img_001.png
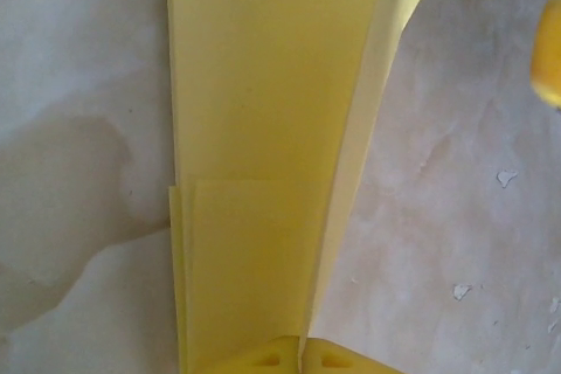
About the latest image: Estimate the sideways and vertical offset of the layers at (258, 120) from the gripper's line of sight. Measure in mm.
9 mm to the left and 45 mm up.

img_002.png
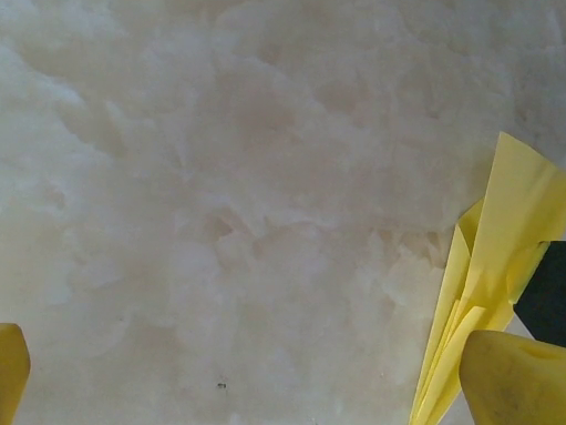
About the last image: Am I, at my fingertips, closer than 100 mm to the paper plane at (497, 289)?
No.

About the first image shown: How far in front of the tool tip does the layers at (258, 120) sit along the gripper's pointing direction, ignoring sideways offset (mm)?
Approx. 19 mm.

